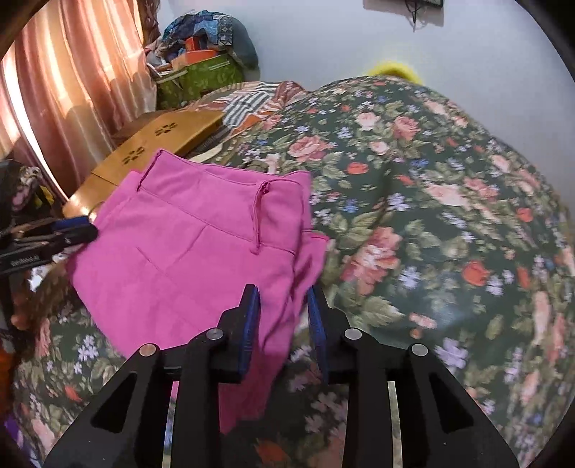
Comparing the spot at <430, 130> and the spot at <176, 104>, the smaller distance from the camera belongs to the spot at <430, 130>.
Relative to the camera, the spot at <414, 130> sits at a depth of 10.9 inches.
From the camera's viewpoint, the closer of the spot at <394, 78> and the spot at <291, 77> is the spot at <394, 78>.
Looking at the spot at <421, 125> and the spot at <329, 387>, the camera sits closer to the spot at <329, 387>.
